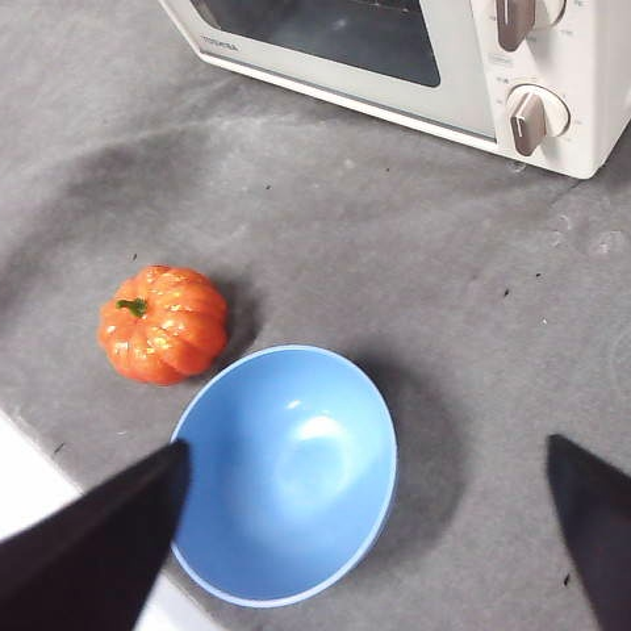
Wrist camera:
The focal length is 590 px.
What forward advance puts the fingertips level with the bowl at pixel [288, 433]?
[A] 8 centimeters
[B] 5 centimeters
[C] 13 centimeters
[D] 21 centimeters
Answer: D
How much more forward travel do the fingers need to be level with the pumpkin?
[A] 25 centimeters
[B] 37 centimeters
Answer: A
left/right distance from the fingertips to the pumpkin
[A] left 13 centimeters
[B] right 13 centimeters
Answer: A
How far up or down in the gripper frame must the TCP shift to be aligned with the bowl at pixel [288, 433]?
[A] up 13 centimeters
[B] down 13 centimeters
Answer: B
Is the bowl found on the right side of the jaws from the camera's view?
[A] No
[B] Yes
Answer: A
